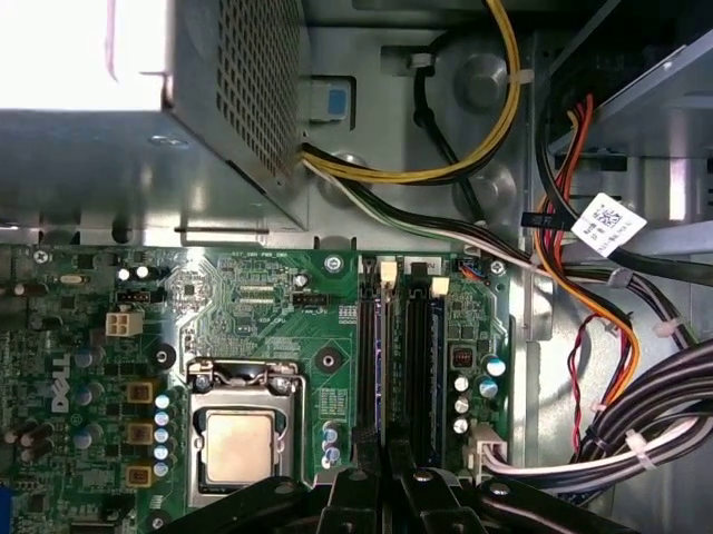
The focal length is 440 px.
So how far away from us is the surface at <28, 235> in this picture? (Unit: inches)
I'd estimate 8.0 in.
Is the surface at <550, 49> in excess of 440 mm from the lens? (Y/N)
N
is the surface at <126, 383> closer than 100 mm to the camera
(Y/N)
N
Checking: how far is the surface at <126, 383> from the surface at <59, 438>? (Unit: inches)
Just about 1.6 in.
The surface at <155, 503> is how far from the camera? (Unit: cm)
Depth: 19.6 cm.
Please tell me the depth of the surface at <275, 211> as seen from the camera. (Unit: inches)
Maybe 5.6 in.
